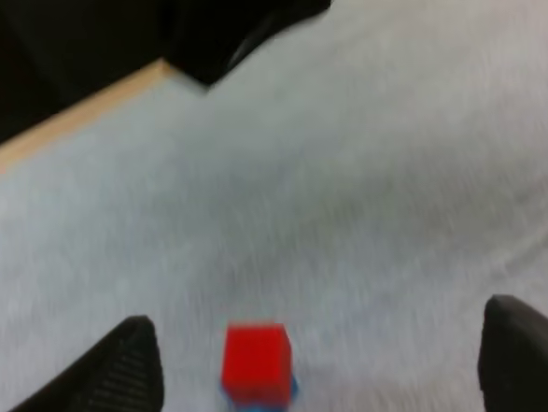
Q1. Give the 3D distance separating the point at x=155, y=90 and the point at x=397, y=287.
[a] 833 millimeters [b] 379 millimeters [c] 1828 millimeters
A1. [b] 379 millimeters

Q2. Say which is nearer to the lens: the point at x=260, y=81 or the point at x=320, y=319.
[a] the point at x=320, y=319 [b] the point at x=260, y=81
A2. [a] the point at x=320, y=319

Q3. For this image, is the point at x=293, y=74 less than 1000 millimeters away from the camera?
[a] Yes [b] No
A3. [a] Yes

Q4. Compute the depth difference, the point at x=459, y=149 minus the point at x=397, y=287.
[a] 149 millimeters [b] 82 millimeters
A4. [b] 82 millimeters

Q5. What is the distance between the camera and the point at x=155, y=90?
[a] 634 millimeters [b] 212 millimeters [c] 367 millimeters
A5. [a] 634 millimeters

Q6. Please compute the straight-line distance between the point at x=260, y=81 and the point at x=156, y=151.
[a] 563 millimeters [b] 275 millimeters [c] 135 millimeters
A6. [c] 135 millimeters

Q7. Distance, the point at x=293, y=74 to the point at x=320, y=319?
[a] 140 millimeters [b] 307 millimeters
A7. [b] 307 millimeters

